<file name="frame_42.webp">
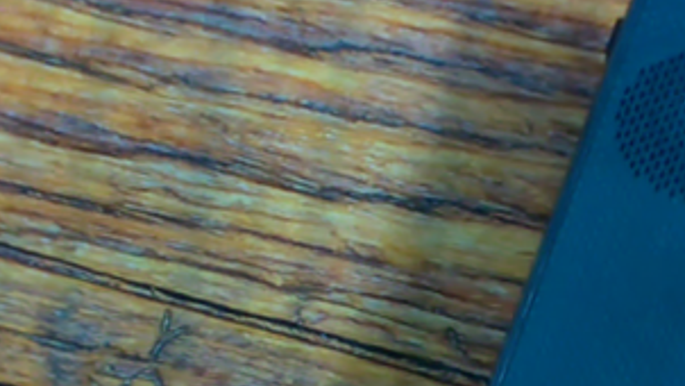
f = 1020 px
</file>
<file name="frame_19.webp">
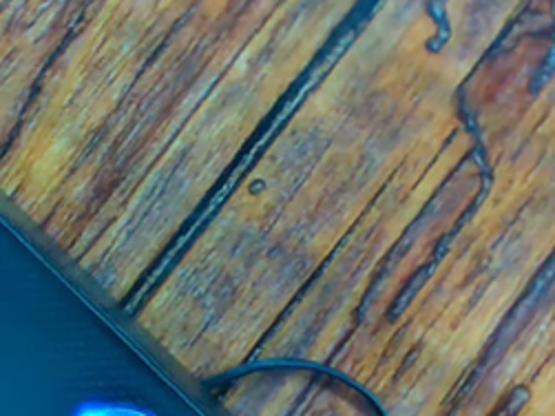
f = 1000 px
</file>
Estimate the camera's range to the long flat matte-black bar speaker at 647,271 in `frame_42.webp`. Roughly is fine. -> about 11 inches
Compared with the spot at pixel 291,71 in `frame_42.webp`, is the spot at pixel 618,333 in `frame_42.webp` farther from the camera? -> nope
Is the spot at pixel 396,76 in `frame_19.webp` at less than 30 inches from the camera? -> yep
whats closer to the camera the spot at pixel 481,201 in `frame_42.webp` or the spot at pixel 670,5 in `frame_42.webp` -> the spot at pixel 670,5 in `frame_42.webp`
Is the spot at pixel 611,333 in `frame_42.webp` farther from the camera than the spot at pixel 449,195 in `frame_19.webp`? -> nope
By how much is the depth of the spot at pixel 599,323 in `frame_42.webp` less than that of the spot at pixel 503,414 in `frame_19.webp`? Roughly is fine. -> 3 inches
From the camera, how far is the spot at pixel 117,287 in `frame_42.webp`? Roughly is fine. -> about 14 inches
